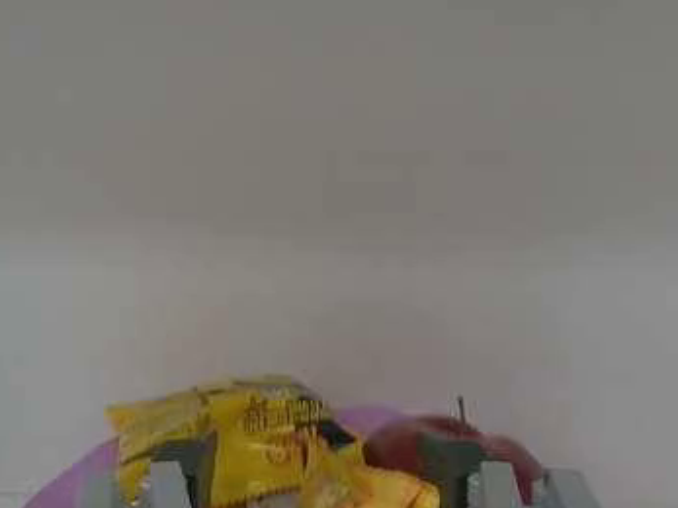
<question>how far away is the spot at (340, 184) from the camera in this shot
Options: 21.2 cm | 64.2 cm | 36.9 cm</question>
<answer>36.9 cm</answer>
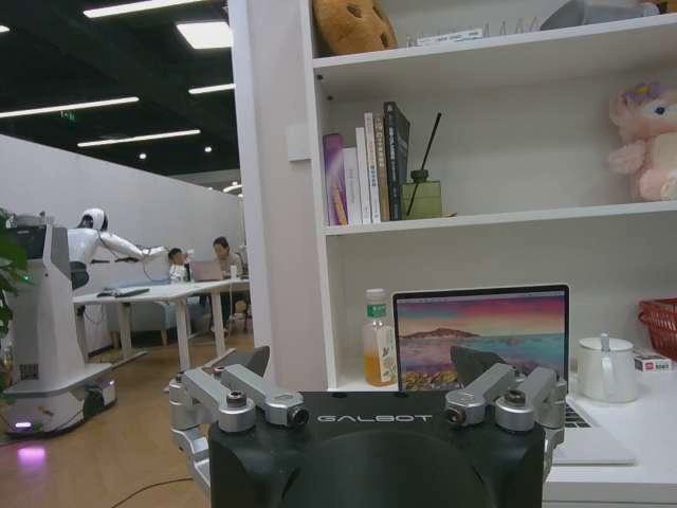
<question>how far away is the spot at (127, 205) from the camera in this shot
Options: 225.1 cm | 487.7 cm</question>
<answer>487.7 cm</answer>
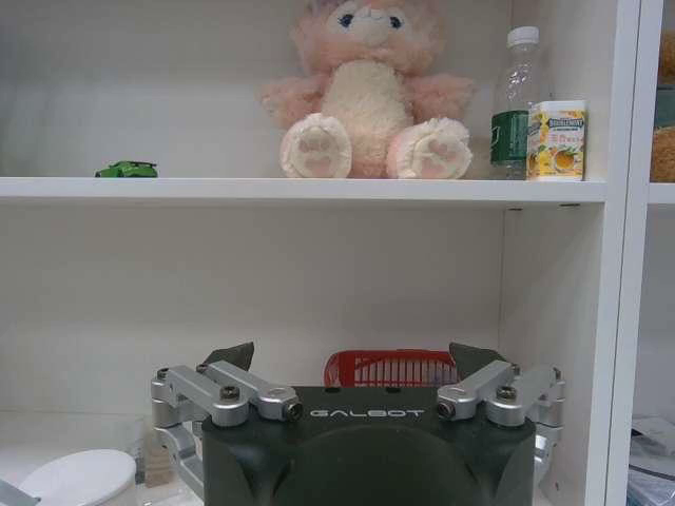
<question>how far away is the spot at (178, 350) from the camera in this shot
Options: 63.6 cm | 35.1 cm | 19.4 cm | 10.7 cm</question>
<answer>63.6 cm</answer>
